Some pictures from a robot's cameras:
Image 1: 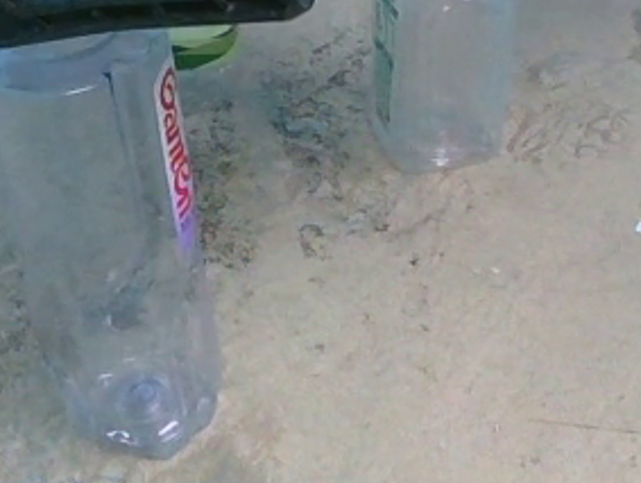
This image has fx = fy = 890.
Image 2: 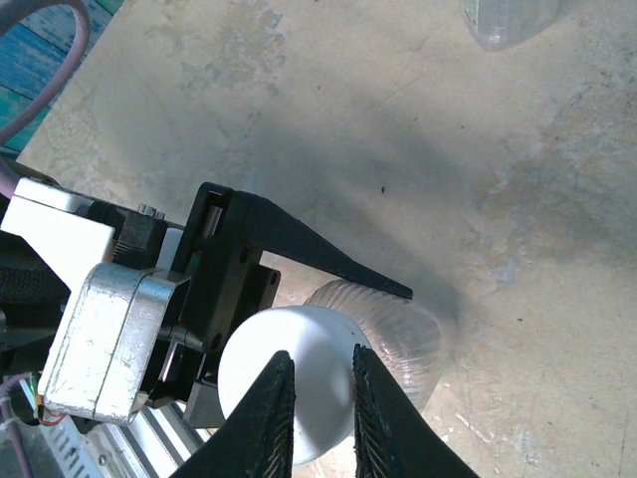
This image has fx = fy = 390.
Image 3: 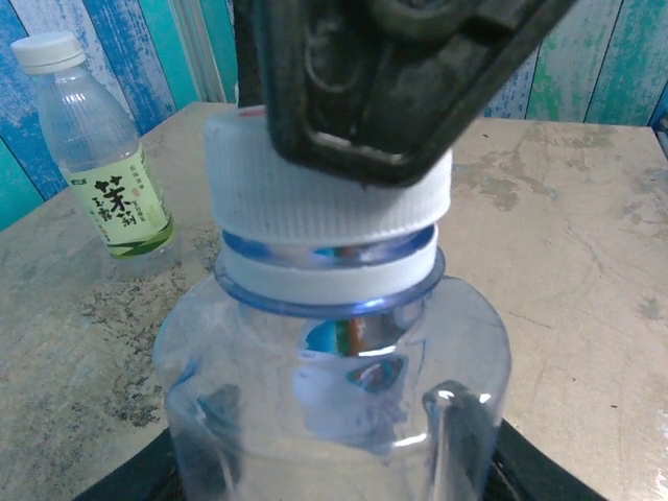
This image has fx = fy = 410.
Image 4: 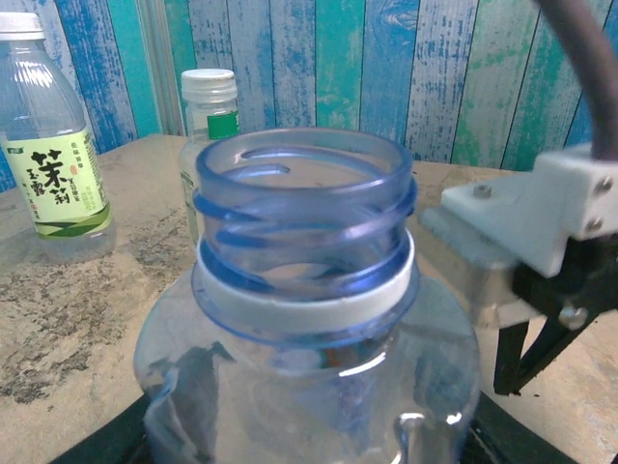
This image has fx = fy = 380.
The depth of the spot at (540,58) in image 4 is 54 cm.
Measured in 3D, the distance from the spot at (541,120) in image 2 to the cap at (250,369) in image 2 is 28 cm.
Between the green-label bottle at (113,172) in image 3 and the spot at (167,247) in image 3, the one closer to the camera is the green-label bottle at (113,172) in image 3.
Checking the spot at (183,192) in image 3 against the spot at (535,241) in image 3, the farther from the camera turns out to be the spot at (183,192) in image 3.
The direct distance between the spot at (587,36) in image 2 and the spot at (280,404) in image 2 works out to 34 cm.
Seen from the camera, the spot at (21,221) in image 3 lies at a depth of 48 cm.
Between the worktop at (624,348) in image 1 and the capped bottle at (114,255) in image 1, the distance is 20 cm.
